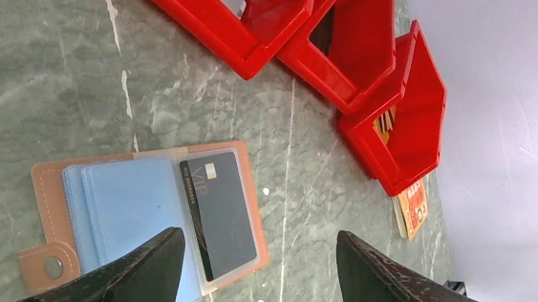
The side of the gripper that the black VIP card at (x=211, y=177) is on is the left.
The along-axis distance from the fingertips to the black VIP card works out to 0.100 metres.
